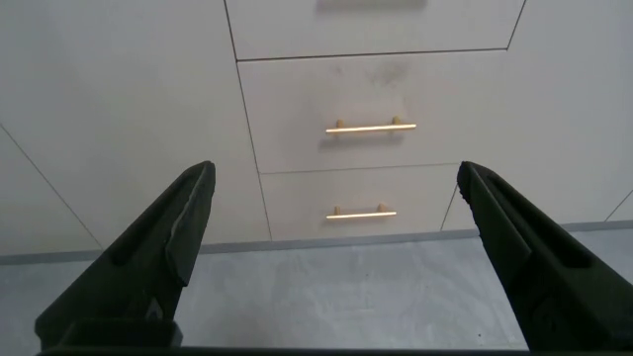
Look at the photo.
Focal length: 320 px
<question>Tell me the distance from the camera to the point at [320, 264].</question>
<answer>About 29.5 in.</answer>
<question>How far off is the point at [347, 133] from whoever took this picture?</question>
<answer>22.1 in from the camera.</answer>
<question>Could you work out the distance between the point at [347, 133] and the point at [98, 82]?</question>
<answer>They're about 15.0 in apart.</answer>
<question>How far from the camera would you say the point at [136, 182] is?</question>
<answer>23.0 in from the camera.</answer>
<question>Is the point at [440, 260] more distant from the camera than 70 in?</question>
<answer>No.</answer>
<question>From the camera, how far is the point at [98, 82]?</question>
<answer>It's roughly 17.7 in from the lens.</answer>
